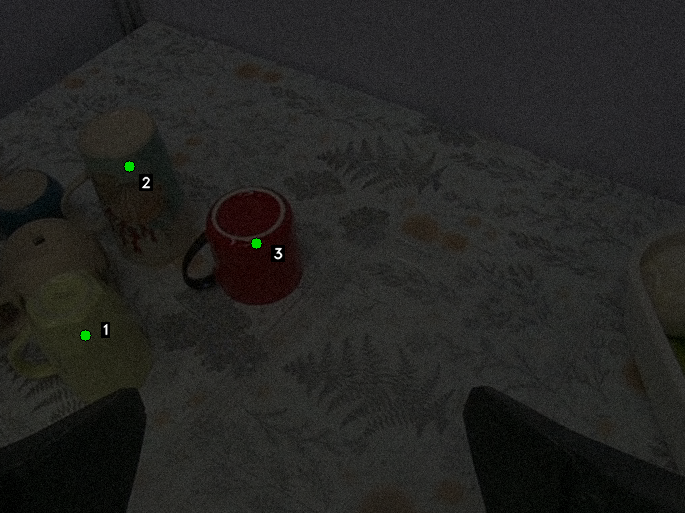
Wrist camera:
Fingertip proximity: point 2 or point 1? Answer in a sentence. It's point 1 that's closer.
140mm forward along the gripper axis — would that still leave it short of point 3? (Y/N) Y
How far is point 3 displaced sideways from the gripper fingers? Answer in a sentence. It's 45mm to the left.
